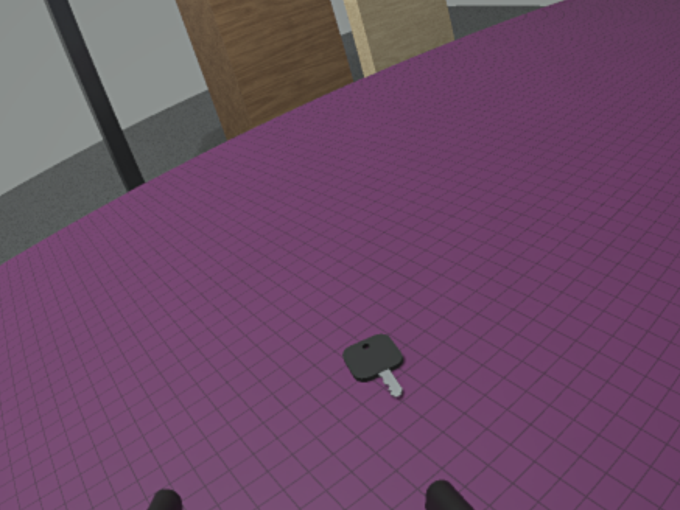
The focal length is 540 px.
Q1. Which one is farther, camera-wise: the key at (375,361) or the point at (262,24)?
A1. the point at (262,24)

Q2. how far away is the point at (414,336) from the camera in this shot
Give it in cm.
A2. approximately 27.2 centimeters

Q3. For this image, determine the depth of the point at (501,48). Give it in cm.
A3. approximately 70.3 centimeters

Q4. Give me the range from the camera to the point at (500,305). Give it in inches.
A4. approximately 10.8 inches

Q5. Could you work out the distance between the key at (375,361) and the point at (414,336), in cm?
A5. approximately 2.6 centimeters

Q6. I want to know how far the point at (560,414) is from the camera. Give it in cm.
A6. approximately 20.9 centimeters

